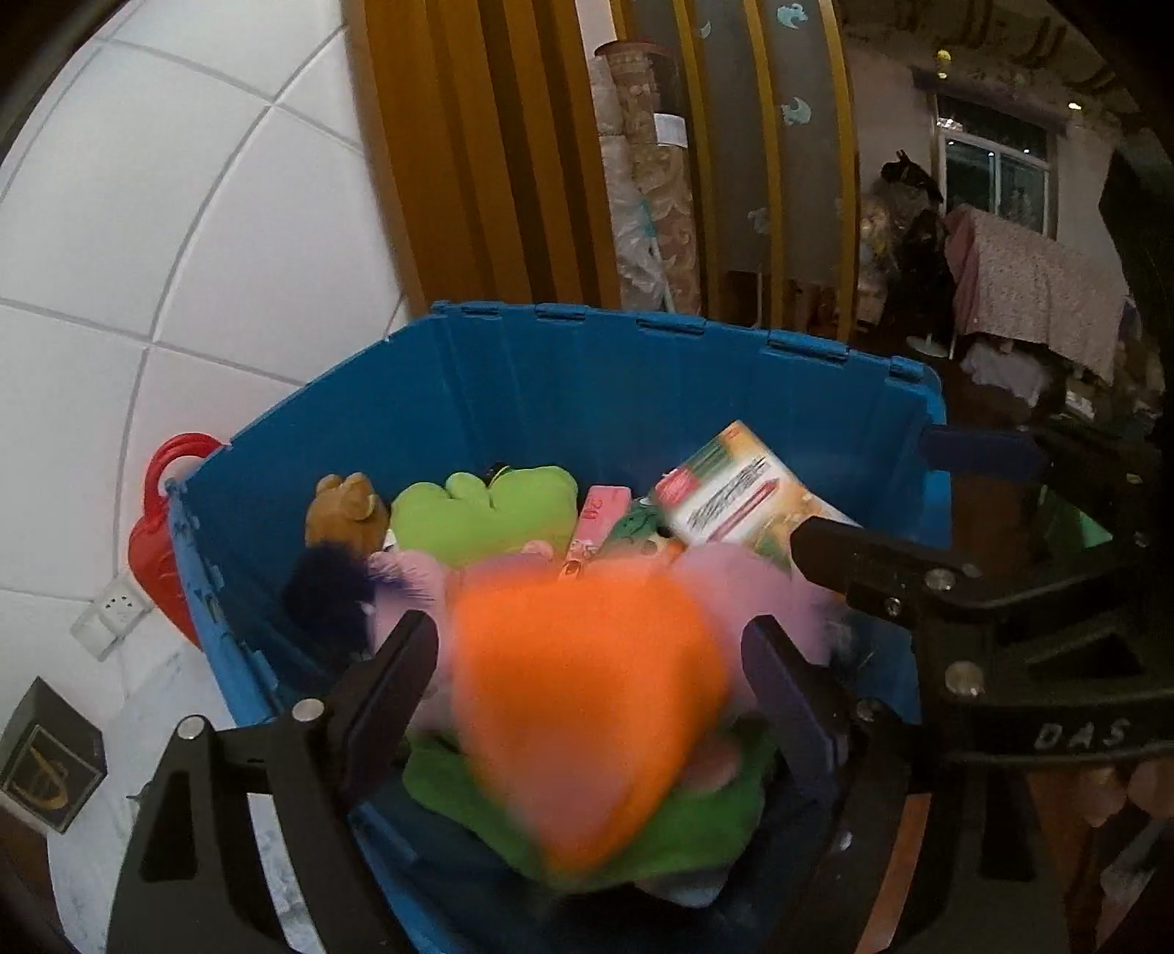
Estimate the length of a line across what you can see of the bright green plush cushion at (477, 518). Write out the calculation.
Physical size ≈ 18.2 cm
Opposite edges: (391, 525), (577, 511)
Size in the image = √((577 − 391)² + (525 − 511)²) = 187 px
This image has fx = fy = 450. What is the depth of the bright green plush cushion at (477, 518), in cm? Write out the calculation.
Distance = focal length × physical size / size in the image = 450 × 18.2 / 187 = 43.8 cm
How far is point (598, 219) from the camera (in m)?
0.81
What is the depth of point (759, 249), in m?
1.08
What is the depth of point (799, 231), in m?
0.96
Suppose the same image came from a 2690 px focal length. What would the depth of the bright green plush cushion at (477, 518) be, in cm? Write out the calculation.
Distance = focal length × physical size / size in the image = 2690 × 18.2 / 187 = 261.8 cm
